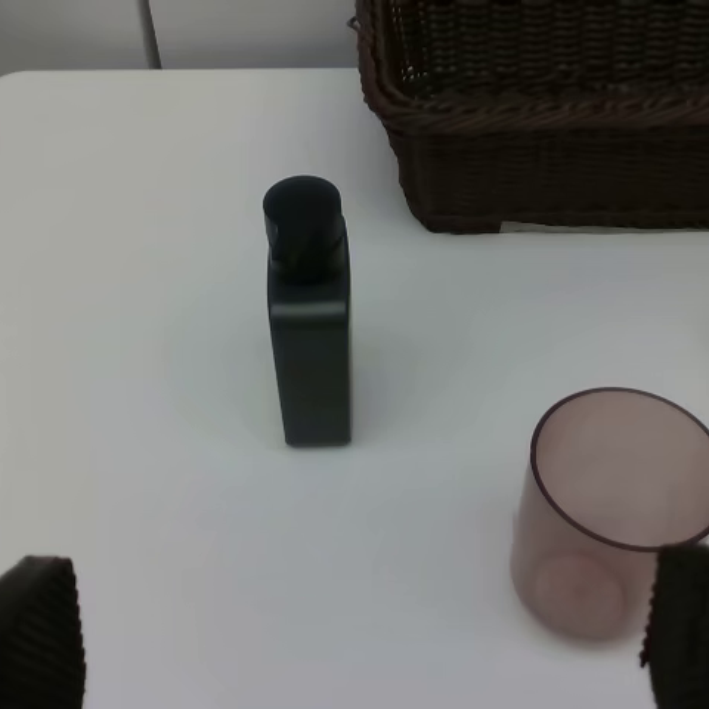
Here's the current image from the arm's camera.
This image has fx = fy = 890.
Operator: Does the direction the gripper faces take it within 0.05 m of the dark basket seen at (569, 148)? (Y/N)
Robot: N
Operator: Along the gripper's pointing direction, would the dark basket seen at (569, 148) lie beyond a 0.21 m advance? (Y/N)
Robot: Y
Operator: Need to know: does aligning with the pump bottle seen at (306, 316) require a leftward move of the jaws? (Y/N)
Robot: Y
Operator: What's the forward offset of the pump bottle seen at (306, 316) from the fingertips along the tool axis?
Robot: 22.9 cm
